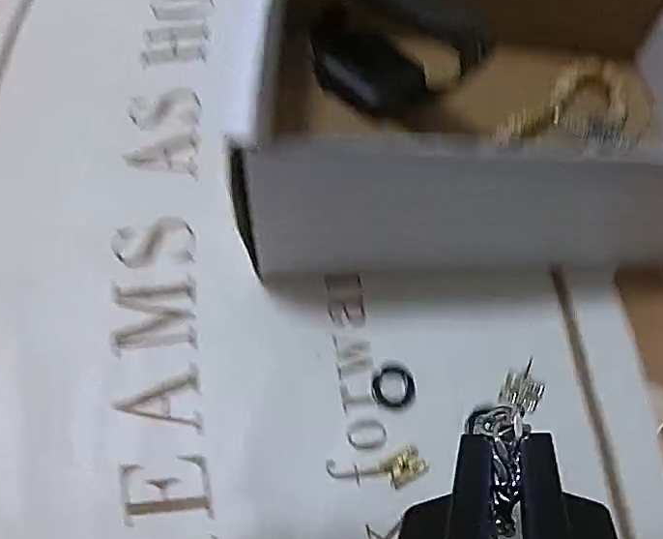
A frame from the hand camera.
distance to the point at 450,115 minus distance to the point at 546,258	3 cm
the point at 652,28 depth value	23 cm
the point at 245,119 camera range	13 cm
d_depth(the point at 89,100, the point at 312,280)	3 cm
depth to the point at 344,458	17 cm
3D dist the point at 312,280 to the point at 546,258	8 cm
